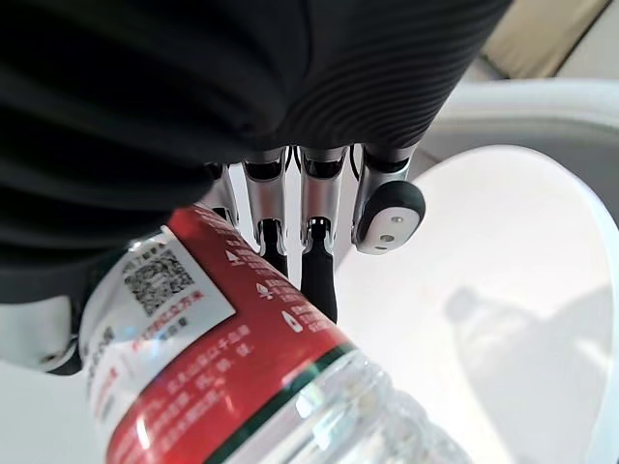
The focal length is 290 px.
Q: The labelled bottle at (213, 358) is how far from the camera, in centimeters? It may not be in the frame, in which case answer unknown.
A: 5.9 cm
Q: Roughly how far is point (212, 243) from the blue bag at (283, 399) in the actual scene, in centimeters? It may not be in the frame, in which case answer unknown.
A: unknown
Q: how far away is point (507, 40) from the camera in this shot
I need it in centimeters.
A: 56.9 cm
